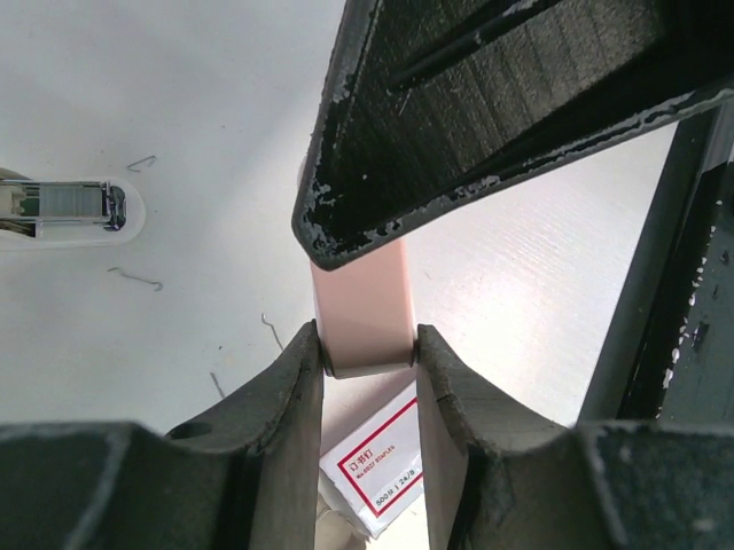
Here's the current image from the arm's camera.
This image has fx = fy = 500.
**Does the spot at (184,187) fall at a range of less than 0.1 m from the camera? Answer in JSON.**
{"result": false}

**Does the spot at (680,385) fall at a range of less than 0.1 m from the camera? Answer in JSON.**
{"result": false}

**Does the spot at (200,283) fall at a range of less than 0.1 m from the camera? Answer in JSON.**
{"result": false}

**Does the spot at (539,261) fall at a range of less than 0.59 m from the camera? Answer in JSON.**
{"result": true}

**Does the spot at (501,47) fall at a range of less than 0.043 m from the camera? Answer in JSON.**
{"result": false}

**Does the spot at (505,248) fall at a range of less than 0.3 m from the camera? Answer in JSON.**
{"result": true}

